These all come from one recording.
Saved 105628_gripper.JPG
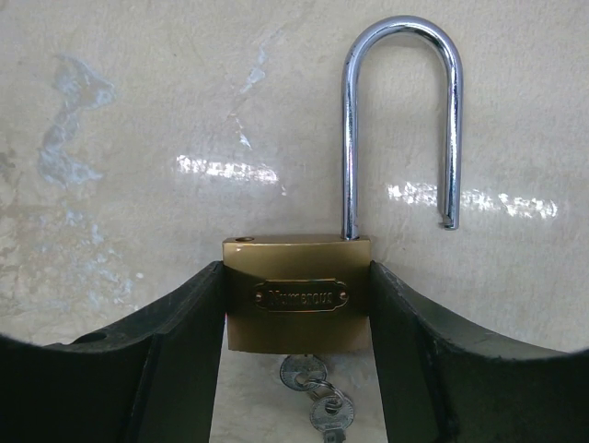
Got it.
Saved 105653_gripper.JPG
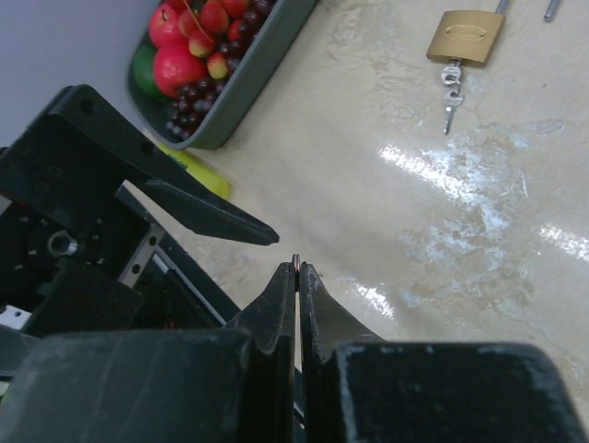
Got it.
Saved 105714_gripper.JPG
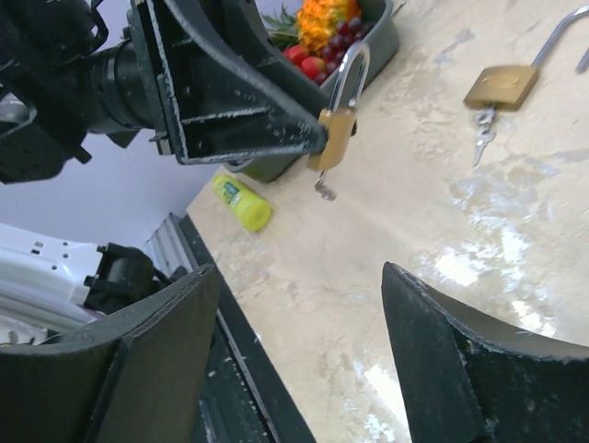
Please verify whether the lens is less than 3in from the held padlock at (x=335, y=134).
no

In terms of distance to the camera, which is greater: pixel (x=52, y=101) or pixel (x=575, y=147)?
pixel (x=575, y=147)

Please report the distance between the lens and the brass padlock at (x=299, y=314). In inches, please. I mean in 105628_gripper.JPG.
5.5

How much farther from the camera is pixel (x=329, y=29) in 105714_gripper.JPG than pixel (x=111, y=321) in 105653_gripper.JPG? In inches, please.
14.5

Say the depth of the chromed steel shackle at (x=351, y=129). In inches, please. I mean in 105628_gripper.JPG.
5.7

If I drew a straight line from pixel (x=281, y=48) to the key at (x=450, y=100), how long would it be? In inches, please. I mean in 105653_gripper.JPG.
9.0

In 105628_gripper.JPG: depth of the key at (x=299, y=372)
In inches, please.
6.2

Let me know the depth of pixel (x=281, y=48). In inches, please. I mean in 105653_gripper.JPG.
18.2

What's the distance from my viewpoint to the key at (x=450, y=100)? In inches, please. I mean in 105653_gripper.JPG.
13.8

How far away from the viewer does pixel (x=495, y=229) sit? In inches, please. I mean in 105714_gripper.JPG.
12.2

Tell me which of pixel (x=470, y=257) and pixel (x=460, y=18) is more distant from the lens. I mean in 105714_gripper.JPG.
pixel (x=460, y=18)

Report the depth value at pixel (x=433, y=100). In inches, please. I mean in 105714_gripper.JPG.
17.2

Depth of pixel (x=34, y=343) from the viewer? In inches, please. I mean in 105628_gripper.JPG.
7.0

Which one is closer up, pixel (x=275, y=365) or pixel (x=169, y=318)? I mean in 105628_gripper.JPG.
pixel (x=169, y=318)

